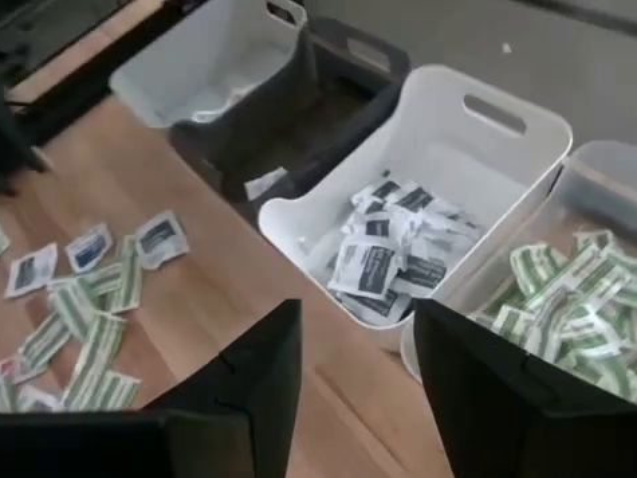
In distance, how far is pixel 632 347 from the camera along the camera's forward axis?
0.264m

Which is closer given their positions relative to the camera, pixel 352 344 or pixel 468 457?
pixel 468 457

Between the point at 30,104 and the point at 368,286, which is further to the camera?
the point at 30,104

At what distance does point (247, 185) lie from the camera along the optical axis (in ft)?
1.439

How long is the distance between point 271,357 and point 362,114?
30.0 centimetres

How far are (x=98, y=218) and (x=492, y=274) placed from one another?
0.409 m

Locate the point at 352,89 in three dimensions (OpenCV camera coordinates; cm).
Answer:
(3.6, -15.9, 46.0)

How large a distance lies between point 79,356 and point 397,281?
291 mm

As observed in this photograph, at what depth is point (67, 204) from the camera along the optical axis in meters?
0.503

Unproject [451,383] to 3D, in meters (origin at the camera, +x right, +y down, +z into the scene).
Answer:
(0.025, 0.027, 0.081)

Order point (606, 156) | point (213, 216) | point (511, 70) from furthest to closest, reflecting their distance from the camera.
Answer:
point (511, 70) > point (213, 216) > point (606, 156)

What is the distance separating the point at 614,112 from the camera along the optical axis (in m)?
1.341

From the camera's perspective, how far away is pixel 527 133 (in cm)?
31.4

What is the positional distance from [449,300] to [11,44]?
39.7cm

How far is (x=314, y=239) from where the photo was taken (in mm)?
377

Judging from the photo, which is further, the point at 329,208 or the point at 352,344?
the point at 329,208

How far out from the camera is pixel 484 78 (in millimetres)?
1550

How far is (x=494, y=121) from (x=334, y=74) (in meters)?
0.197

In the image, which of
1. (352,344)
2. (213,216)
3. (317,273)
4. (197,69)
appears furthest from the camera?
(197,69)

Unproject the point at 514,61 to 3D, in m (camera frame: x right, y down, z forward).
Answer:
(0.712, -0.646, 1.559)

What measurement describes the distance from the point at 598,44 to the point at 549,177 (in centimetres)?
160.8

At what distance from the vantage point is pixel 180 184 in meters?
0.471

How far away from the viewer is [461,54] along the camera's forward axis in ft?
5.394
